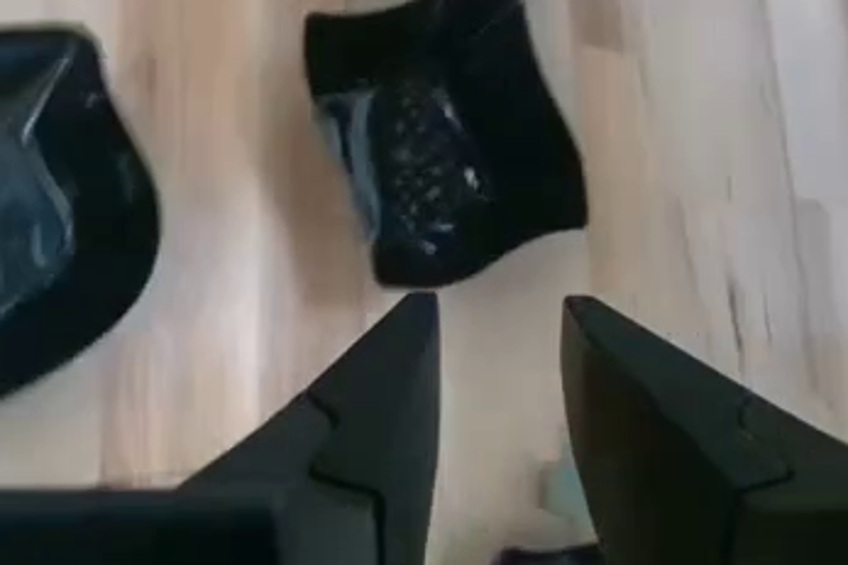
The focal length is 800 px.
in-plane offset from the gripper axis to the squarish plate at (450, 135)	0.1 inches left; 0.8 inches down
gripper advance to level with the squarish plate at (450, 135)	6.3 inches
